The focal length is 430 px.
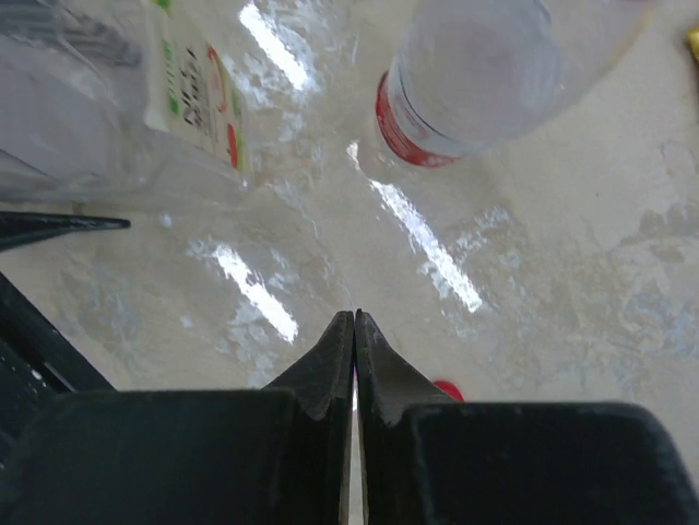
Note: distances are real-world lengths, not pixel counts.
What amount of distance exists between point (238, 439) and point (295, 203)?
268mm

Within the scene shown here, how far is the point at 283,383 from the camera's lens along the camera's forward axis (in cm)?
8.3

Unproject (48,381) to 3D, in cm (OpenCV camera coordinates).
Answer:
(-21.6, 7.8, 29.7)

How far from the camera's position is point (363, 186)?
293 mm

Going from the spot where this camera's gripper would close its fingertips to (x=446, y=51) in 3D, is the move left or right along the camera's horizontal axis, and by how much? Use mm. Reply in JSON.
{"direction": "right", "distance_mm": 29}

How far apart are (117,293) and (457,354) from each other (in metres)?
0.242

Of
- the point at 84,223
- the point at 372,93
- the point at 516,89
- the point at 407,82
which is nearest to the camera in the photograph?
the point at 516,89

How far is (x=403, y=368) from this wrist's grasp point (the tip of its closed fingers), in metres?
0.058

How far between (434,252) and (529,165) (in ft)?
0.293

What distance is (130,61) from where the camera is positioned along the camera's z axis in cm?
13.4

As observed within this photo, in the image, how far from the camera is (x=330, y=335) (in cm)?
11.7

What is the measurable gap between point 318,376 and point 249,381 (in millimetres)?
237

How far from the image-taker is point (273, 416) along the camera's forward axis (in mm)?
33

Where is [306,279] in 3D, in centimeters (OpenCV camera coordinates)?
(-3.6, 0.7, 29.9)

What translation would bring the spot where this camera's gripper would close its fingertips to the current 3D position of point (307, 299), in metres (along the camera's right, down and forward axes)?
(-0.034, 0.003, 0.151)

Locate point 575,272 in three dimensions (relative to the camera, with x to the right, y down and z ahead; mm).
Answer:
(157, 3, 310)

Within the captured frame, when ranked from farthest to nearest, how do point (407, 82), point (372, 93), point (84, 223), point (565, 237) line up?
1. point (565, 237)
2. point (372, 93)
3. point (84, 223)
4. point (407, 82)

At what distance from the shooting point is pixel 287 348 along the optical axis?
0.304m

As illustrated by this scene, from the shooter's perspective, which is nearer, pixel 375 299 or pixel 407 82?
pixel 407 82

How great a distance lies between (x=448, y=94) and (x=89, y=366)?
29.7cm

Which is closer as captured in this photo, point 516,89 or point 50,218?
point 516,89

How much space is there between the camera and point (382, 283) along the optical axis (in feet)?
0.992

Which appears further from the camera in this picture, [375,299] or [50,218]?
[375,299]

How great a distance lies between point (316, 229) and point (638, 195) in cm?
23.2

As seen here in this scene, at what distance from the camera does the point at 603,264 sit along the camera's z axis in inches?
12.22

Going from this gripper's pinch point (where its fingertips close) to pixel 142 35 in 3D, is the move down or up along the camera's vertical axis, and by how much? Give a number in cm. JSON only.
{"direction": "up", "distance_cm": 9.0}

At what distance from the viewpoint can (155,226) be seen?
288 millimetres
